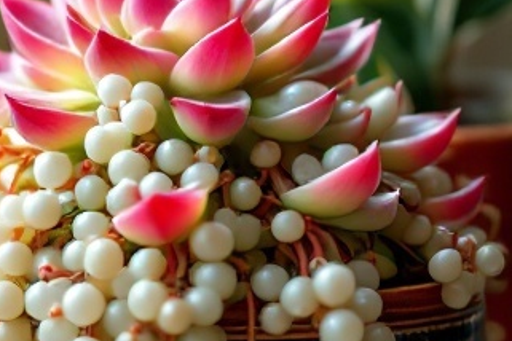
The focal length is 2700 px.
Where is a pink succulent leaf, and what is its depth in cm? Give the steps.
Pixel: (337, 187)
Edges: (292, 211), (380, 166)
Apparent span = √((380 - 292)² + (211 - 166)²) = 99 px
Real span ≈ 2.7 cm
Depth = focal length × real span / apparent span = 2700 × 2.7 / 99 = 73.6 cm
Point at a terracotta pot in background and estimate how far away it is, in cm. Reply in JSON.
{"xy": [500, 309], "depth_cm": 94.8}
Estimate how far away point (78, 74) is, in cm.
76.8
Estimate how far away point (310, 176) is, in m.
0.746
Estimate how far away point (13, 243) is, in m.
0.741
